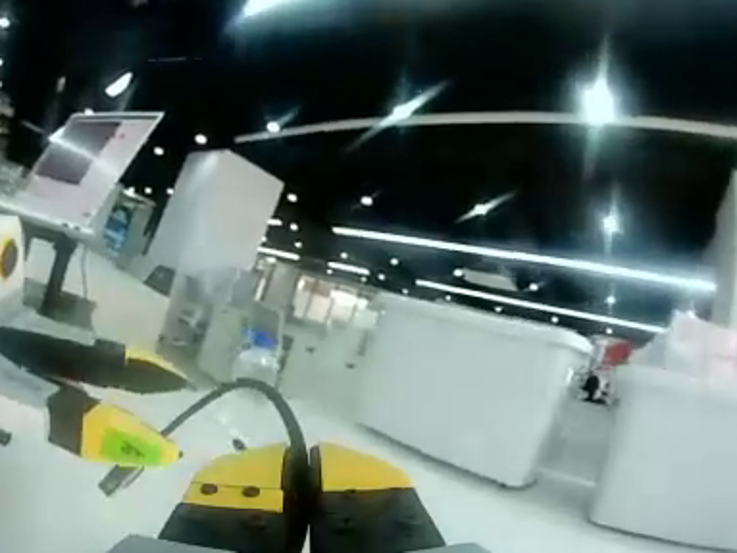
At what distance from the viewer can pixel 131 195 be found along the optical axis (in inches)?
190.32

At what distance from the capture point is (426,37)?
8.224ft

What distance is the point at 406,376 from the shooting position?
754mm

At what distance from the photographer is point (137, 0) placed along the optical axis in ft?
1.93

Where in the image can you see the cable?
[241,384]

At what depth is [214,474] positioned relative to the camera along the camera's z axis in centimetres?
8.2

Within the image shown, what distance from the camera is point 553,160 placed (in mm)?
3390

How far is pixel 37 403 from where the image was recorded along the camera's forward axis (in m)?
0.14

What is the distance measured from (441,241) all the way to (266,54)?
124.36 inches

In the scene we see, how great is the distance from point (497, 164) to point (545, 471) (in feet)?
11.36

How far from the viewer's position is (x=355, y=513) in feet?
0.25

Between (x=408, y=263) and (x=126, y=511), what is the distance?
5444mm

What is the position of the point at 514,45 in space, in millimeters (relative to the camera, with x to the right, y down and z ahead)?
(1029, -1504, 2287)

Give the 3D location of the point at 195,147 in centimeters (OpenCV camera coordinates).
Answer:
(-235.9, -177.1, 504.1)

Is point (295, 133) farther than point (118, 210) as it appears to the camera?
No

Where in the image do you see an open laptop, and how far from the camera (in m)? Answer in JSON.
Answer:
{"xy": [91, 155], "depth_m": 0.610}

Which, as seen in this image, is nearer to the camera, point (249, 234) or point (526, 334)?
point (526, 334)

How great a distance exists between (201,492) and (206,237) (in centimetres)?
497.9

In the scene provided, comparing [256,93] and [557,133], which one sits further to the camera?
[256,93]
